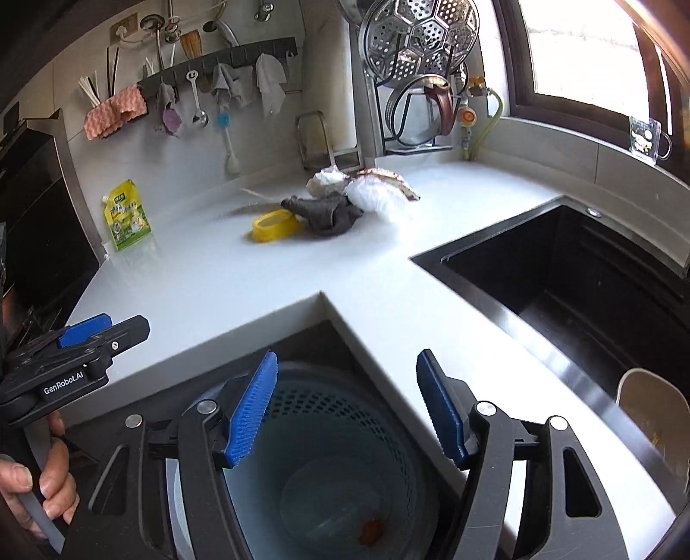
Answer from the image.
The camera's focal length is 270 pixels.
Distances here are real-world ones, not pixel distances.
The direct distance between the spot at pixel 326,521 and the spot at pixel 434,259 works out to 423mm.
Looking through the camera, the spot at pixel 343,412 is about 288mm away.
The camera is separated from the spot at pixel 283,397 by 289mm.
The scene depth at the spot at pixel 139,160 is 492mm.
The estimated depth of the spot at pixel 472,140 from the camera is 571mm.
